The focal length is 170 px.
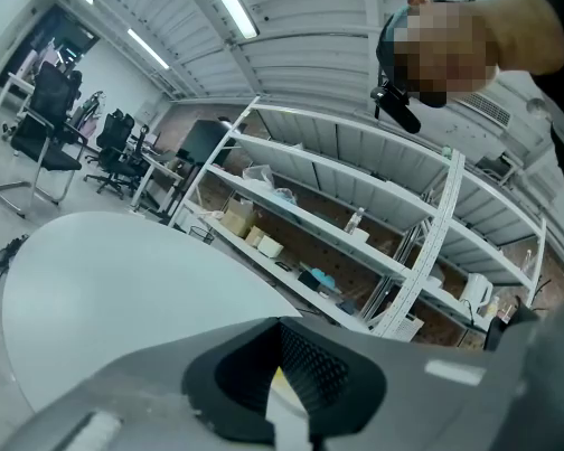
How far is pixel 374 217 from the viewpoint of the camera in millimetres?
1439

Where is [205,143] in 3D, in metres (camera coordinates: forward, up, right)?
(1.931, 1.065, -0.974)

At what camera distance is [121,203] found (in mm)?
1727

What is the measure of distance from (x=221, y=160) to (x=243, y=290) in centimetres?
164.9

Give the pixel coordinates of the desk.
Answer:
[122,288]

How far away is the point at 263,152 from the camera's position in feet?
5.125

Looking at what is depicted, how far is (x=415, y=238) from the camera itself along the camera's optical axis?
4.155 ft

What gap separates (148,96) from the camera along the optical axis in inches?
122.65

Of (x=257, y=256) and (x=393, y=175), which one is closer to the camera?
(x=257, y=256)

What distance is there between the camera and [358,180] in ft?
3.601

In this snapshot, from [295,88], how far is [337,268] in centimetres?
256.5

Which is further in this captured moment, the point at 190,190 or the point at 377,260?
the point at 190,190

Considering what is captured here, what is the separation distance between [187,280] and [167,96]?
5.915 m

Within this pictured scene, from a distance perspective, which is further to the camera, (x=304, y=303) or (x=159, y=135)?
(x=159, y=135)

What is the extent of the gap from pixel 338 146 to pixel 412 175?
0.700 meters

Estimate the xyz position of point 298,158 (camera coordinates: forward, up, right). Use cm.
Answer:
(128.5, 53.1, 13.1)

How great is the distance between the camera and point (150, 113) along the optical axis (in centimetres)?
342.0

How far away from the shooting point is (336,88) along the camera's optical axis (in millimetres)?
1823
